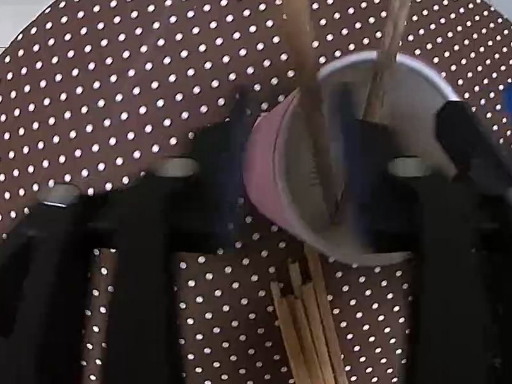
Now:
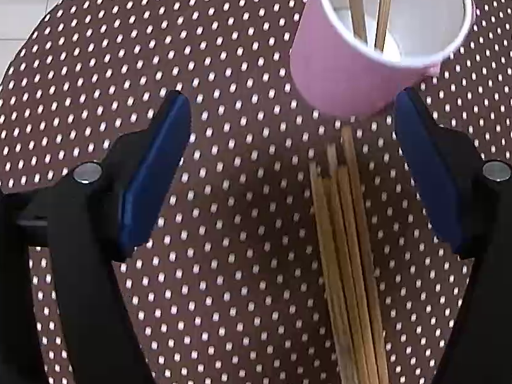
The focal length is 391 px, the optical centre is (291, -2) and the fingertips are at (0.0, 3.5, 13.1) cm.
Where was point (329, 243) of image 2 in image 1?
[297, 355]
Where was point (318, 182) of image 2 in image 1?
[281, 300]
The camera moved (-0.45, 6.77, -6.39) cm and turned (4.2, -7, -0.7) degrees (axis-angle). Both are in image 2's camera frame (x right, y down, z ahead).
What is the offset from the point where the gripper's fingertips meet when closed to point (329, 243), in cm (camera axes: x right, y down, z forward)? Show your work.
Match in image 1: (297, 355)
Lens distortion: too large to triangulate
Depth ≈ 20.2 cm
Right of the camera ≈ 2.3 cm
Down from the camera ≈ 14.9 cm
Offset = (right, down, depth) − fingertips = (2.3, 14.9, 20.2) − (0.0, 3.5, 13.1) = (2.3, 11.4, 7.1) cm
Between the fingers? no
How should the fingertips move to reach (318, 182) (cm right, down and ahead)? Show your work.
Match in image 1: (281, 300)
Lens distortion: too large to triangulate
Depth ≈ 22.3 cm
Right of the camera ≈ 1.7 cm
Down from the camera ≈ 11.5 cm
Offset = (right, down, depth) − fingertips = (1.7, 11.5, 22.3) − (0.0, 3.5, 13.1) = (1.7, 8.0, 9.2) cm
Between the fingers? no
